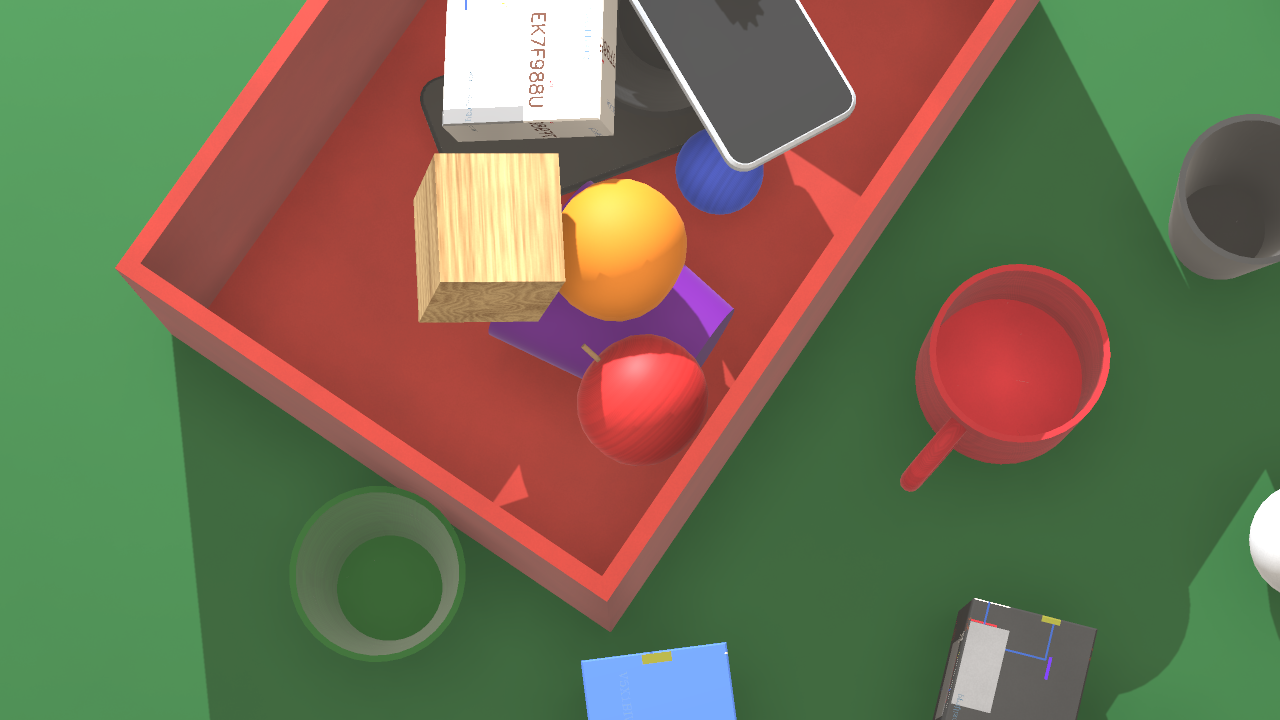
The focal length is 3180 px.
Estimate the distance between the camera and the spot at <861, 355>. No need to be exact. Say it as you would aloud.
one hundred fifty-six centimetres

The block at <488, 237>: more than 61 centimetres from the lens or not? (Y/N)
Y

Looking at this photo, what's the depth of the mug at <1008, 368>? No need to be exact. Say it as you would aloud.
one hundred fifty-five centimetres

Need depth of the spot at <400, 29> from the camera. No need to be exact. Say it as you would aloud.
one hundred fifty-seven centimetres

For this image, determine the depth of the cup at <1229, 199>. No need to be exact. Say it as you would aloud.
one hundred fifty-six centimetres

